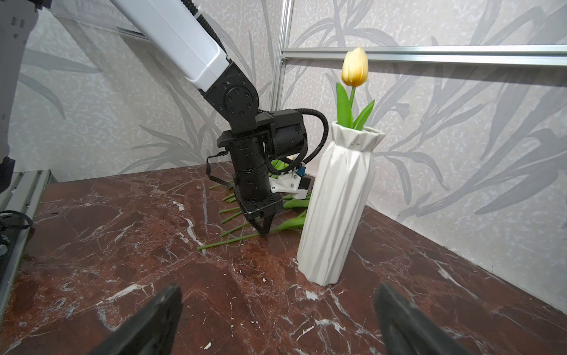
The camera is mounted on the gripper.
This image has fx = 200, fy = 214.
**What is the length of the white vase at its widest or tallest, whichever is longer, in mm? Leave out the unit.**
238

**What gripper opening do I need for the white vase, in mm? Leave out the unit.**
77

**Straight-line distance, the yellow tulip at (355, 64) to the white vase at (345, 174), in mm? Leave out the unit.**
137

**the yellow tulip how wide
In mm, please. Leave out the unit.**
33

